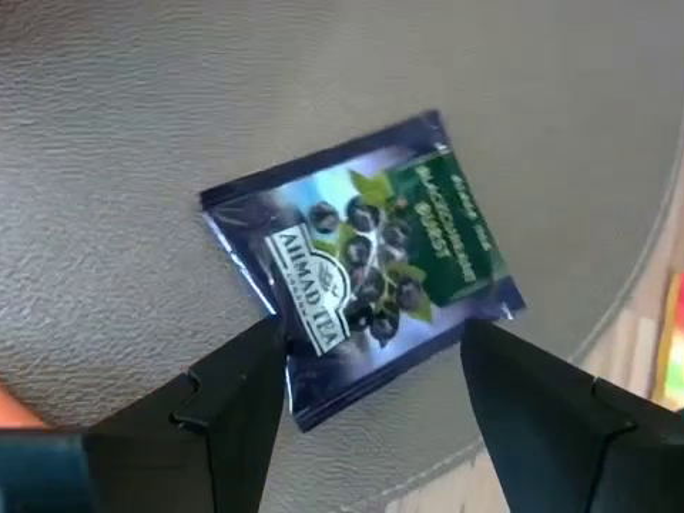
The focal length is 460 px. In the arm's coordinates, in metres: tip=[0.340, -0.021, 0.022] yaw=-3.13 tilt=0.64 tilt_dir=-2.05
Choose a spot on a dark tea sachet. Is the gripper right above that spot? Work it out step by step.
Dark tea sachet: pixel (362, 267)
Where the gripper would land: (367, 342)
Error right in the picture ≈ -0.002 m
Error up in the picture ≈ 0.019 m
Picture right, in the arm's axes = (cos(yaw), sin(yaw)) = (cos(-3.13), sin(-3.13)) = (-1.000, -0.012)
Picture up, in the arm's axes = (-sin(yaw), cos(yaw)) = (0.012, -1.000)
Move = error right × picture right + error up × picture up = -0.002 × (-1.000, -0.012) + 0.019 × (0.012, -1.000) = (0.002, -0.019) m
New position = tip + move = (0.340, -0.021) + (0.002, -0.019) = (0.342, -0.040) m
Length of the move = √(0.002² + (-0.019)²) = 0.019 m
Lined up (within 0.02 m)? 0.019 < 0.02, so yes
